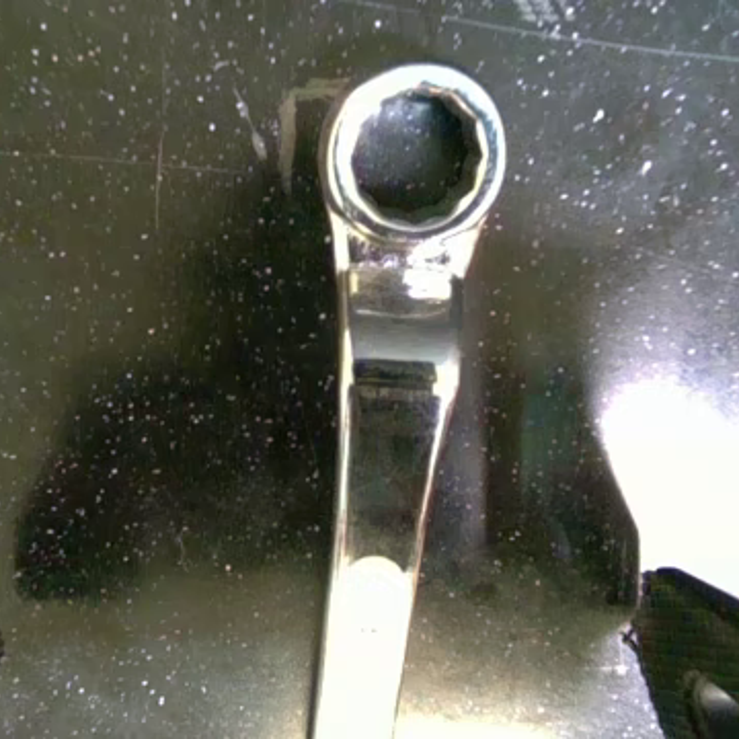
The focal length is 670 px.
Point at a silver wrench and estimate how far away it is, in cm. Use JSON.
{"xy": [403, 255], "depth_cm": 8.2}
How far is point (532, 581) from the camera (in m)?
0.102
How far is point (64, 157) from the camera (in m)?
0.090
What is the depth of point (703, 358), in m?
0.094
